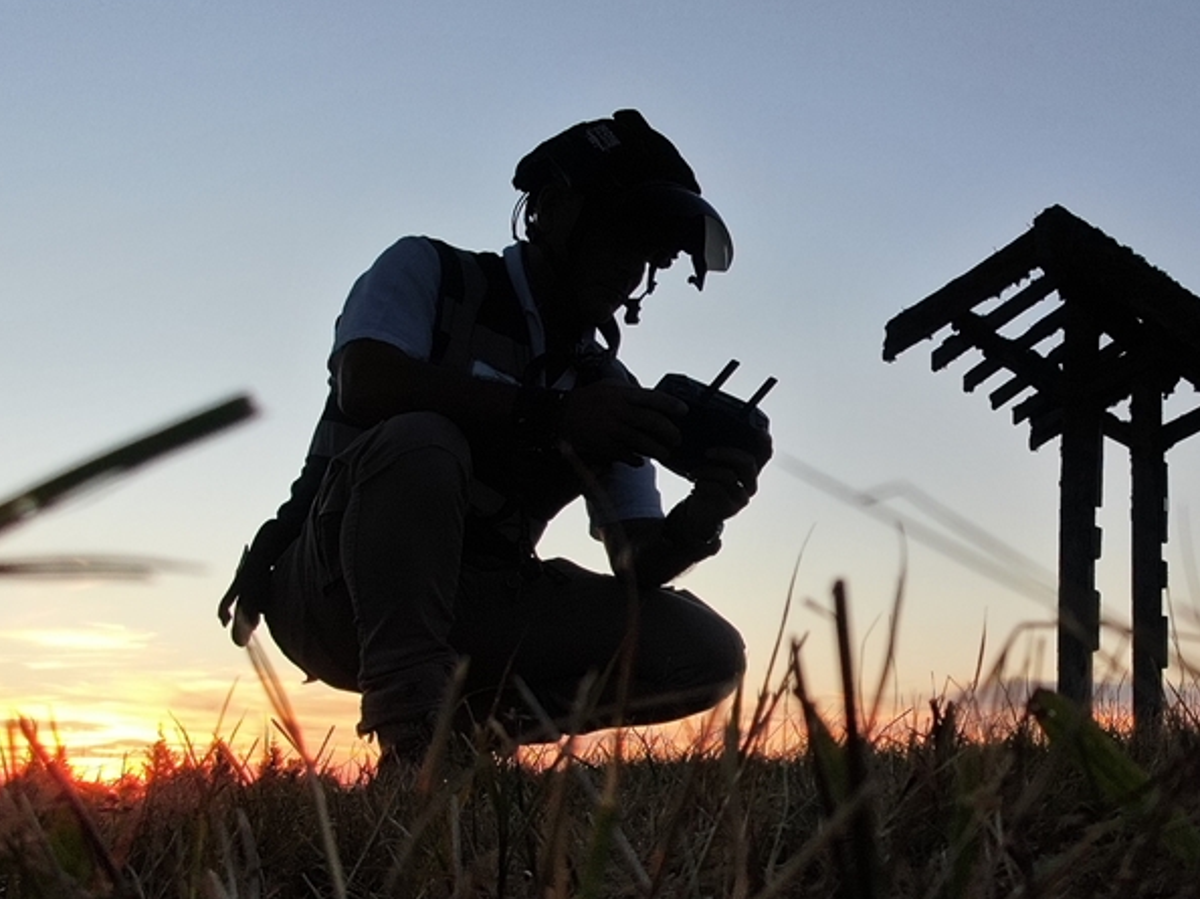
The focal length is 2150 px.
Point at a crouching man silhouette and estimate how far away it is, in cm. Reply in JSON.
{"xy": [500, 467], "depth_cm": 331.7}
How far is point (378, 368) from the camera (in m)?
3.180
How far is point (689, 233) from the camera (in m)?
3.256
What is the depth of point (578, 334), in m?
3.411
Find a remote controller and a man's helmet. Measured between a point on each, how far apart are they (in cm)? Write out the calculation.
Remote controller: at (716, 421), depth ≈ 323.1 cm
Man's helmet: at (635, 186), depth ≈ 323.9 cm
Gap in the image plane ≈ 37.3 cm
Depth gap = 323.9 - 323.1 = 0.8 cm
Total distance = sqrt(gap in the image plane^2 + depth gap^2) = sqrt(37.3^2 + 0.8^2) = 37.3 cm
